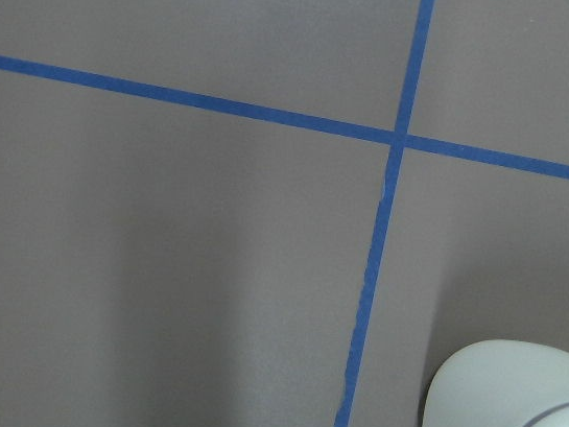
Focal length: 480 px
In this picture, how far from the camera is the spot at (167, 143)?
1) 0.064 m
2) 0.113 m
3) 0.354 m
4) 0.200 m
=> 3
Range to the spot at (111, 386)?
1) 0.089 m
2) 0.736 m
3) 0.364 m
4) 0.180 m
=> 3
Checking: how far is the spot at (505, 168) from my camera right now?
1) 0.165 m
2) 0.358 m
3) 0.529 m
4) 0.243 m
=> 2
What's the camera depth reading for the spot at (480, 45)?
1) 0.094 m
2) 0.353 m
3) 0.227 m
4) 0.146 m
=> 2
